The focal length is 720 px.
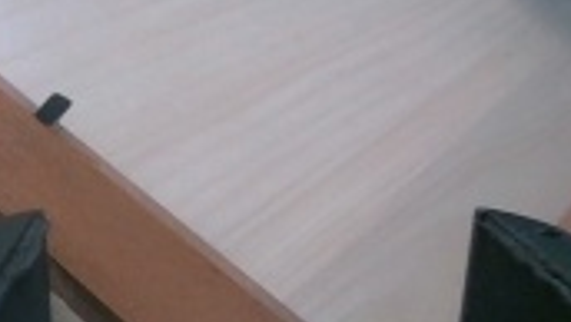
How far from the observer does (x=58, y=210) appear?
0.324 feet

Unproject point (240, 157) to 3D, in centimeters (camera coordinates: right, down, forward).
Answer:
(-1.1, -0.1, 17.3)

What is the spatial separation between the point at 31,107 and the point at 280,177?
0.235 ft

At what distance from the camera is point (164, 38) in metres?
0.190

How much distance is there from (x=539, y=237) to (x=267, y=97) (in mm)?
108

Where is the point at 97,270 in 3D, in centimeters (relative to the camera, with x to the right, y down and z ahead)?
(-2.5, 1.5, 9.4)

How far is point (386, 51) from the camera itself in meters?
0.227

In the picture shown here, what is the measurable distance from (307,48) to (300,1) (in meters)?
0.022

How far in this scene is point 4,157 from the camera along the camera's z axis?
0.104 m

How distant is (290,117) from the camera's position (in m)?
0.189

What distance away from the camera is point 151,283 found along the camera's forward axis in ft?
0.310

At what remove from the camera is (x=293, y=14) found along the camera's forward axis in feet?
0.721

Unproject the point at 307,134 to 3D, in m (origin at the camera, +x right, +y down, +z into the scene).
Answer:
(0.005, -0.006, 0.187)

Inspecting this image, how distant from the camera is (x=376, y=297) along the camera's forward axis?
158 millimetres

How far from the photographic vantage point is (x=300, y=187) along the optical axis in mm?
174
